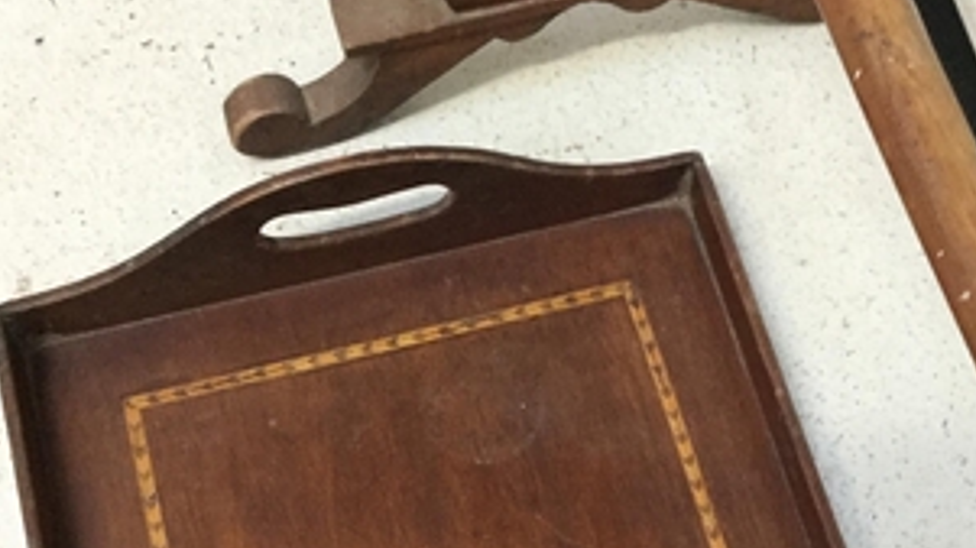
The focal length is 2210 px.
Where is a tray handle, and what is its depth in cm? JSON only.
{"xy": [345, 228], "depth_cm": 97.1}
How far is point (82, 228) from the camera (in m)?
1.043
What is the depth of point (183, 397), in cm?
95.5
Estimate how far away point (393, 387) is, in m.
0.966
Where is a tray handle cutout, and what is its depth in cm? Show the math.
Position in the image: (355, 215)
Edge pixels: (257, 238), (452, 196)
Size in pixels = √((452 - 257)² + (238 - 196)²) = 199 px
Actual size ≈ 9.2 cm
Distance = focal length × actual size / size in pixels = 2210 × 9.2 / 199 = 102.2 cm
